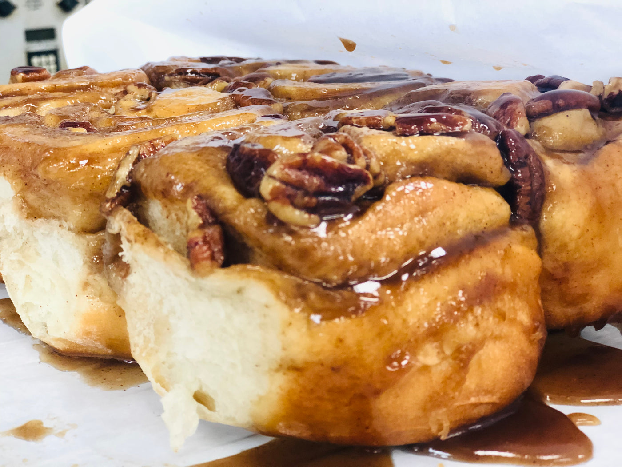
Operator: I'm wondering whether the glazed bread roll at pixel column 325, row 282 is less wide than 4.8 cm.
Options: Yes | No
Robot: No
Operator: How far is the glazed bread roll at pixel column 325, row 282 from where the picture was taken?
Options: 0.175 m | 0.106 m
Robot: 0.175 m
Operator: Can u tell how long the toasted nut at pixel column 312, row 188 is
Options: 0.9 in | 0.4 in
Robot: 0.9 in
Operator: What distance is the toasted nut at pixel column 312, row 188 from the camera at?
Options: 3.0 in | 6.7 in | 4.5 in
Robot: 6.7 in
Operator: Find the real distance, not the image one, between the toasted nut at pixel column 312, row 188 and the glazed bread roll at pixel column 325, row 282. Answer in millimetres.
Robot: 20 mm
